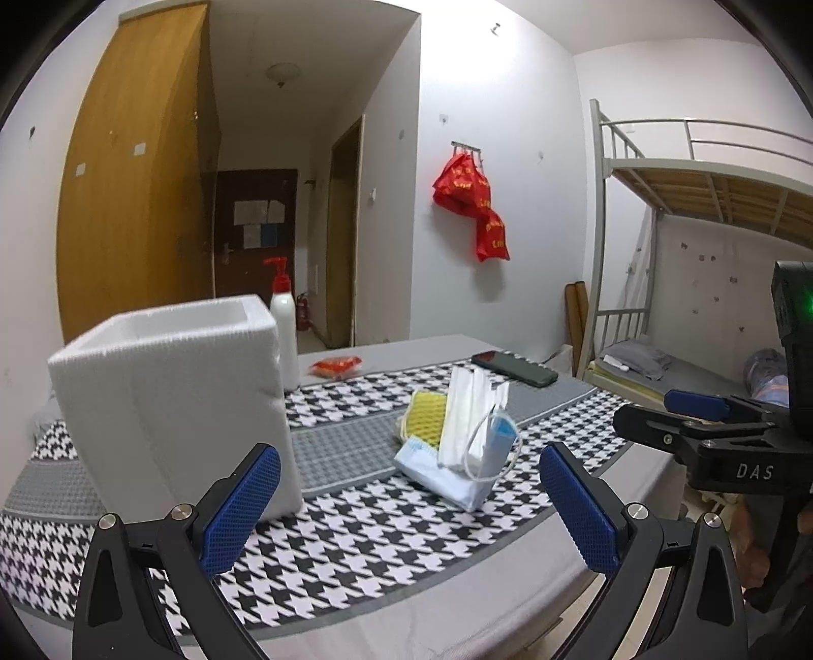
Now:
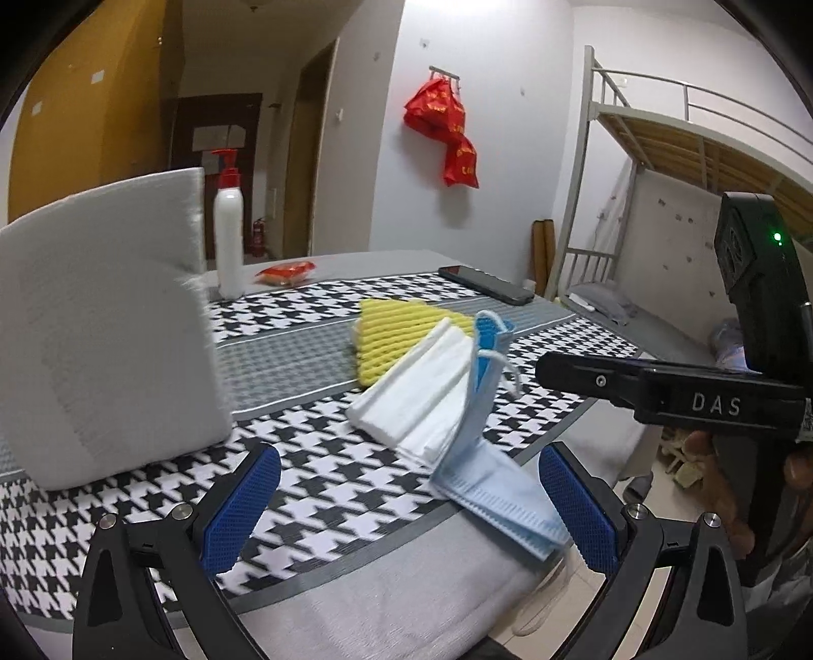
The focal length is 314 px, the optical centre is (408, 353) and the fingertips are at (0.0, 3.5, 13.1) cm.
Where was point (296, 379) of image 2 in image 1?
[351, 466]
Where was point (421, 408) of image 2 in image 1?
[452, 489]
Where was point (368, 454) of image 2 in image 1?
[407, 524]
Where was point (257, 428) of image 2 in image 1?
[321, 503]
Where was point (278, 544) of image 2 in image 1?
[337, 585]
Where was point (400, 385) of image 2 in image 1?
[435, 471]
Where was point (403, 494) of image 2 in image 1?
[432, 553]
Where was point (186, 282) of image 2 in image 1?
[273, 404]
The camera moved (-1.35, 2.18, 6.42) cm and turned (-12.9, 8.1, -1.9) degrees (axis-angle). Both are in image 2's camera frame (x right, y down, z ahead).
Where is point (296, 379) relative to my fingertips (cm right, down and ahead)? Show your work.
Match in image 1: (351, 466)
Lens distortion: too large to triangulate
Depth ≈ 24.1 cm
Right of the camera ≈ -9.0 cm
Down from the camera ≈ 2.1 cm
Offset = (right, down, depth) − fingertips = (-9.0, 2.1, 24.1) − (0.0, 3.5, 13.1) = (-9.0, -1.4, 11.0) cm
Is that point where the fingertips would close? no
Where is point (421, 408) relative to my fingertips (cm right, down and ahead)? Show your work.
Match in image 1: (452, 489)
Lens distortion: too large to triangulate
Depth ≈ 20.9 cm
Right of the camera = (x − centre x) × depth / focal length = (421 − 408) × 20.9 / 314 = 0.9 cm
Down from the camera = (y − centre y) × depth / focal length = (408 − 353) × 20.9 / 314 = 3.7 cm
Offset = (right, down, depth) − fingertips = (0.9, 3.7, 20.9) − (0.0, 3.5, 13.1) = (0.9, 0.2, 7.8) cm
Is that point where the fingertips would close? no
